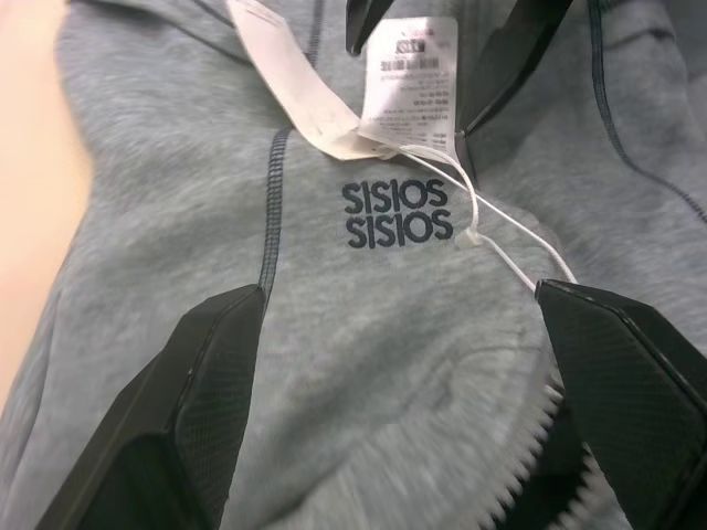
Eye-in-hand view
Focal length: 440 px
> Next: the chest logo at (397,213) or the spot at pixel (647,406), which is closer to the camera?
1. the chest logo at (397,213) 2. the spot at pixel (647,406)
2
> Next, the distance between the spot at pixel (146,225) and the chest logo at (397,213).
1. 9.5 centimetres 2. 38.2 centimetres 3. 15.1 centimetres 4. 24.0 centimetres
1
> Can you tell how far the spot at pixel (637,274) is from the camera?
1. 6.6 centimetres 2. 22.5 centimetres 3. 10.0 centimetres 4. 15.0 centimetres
4
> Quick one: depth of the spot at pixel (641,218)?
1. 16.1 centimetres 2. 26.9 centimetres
1
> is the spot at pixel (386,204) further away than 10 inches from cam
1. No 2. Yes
1
